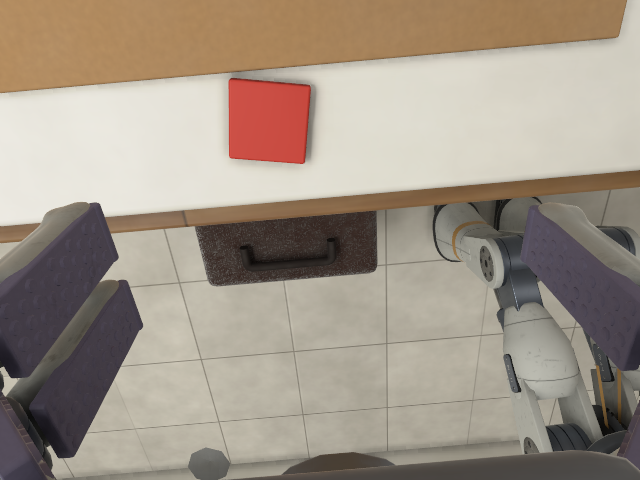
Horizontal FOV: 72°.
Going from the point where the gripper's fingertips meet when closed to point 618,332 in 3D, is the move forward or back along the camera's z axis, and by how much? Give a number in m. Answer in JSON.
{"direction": "back", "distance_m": 0.038}

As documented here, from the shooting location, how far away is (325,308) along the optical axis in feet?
4.38

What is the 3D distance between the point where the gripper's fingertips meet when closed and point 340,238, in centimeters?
78.9

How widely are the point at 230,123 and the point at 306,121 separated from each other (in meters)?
0.05

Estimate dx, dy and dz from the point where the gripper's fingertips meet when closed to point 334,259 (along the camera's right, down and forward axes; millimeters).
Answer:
(29, 38, 786)

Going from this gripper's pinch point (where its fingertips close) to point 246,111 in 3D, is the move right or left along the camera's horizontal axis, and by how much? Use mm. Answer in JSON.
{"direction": "left", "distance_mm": 51}

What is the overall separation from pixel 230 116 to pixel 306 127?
53mm

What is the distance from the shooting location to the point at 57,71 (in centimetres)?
28.7

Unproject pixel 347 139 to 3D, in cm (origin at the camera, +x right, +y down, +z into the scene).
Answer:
(2.0, -7.3, 32.1)

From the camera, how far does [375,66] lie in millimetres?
297

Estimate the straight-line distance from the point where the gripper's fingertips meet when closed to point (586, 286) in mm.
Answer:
69

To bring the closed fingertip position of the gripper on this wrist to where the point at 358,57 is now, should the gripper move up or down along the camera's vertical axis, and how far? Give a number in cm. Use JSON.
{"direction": "up", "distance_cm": 12.3}

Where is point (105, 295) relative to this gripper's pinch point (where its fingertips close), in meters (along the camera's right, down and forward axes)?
(-0.062, 0.013, -0.007)

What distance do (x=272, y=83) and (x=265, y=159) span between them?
0.05m

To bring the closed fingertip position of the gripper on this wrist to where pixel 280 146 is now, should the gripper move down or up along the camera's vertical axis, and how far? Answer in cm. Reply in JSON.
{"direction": "up", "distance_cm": 6.9}

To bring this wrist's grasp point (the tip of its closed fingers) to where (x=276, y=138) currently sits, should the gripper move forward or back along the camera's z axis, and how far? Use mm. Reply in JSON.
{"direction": "forward", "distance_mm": 177}

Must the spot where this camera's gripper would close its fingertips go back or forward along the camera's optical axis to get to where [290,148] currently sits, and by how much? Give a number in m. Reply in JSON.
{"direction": "forward", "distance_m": 0.181}

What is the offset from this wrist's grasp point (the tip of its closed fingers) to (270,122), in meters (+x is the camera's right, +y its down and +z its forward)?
(-0.035, -0.084, 0.172)

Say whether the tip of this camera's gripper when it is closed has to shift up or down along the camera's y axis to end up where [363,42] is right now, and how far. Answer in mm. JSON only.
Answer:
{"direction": "up", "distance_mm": 131}

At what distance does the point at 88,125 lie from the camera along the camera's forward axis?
0.31 m
